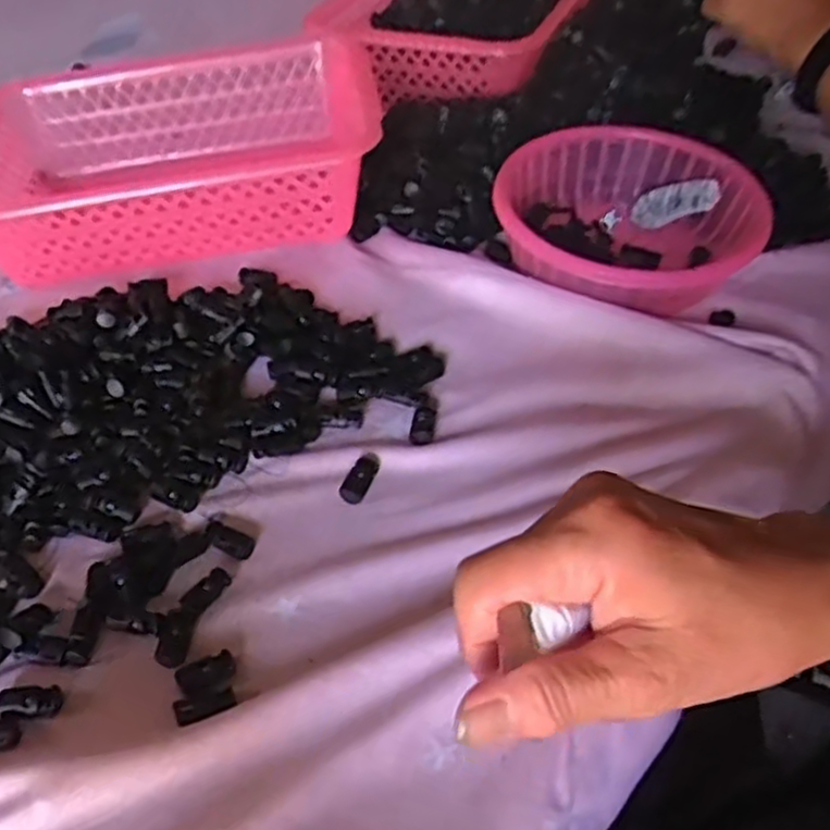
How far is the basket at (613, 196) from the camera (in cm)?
54.1
